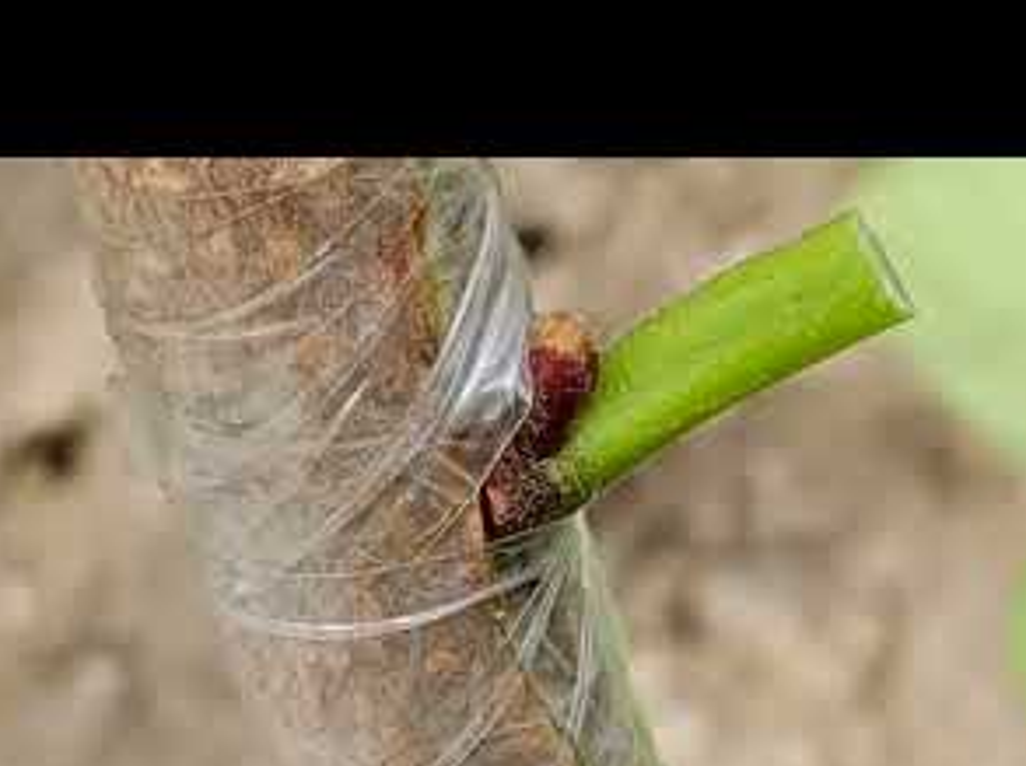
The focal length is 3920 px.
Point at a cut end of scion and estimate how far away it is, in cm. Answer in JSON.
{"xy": [688, 365], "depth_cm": 13.2}
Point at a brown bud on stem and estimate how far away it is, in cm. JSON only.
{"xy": [544, 424], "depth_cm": 13.6}
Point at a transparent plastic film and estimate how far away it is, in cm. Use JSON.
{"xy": [418, 620], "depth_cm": 14.0}
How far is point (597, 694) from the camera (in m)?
0.15
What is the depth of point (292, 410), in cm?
13.7
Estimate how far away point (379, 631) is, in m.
0.14
